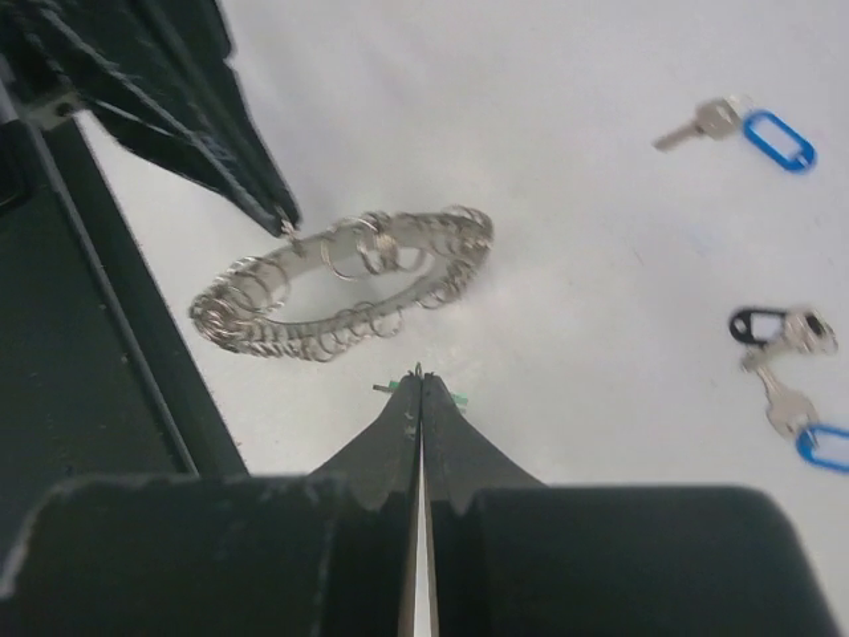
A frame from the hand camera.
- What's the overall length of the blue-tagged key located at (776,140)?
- 4.9 cm, roughly.
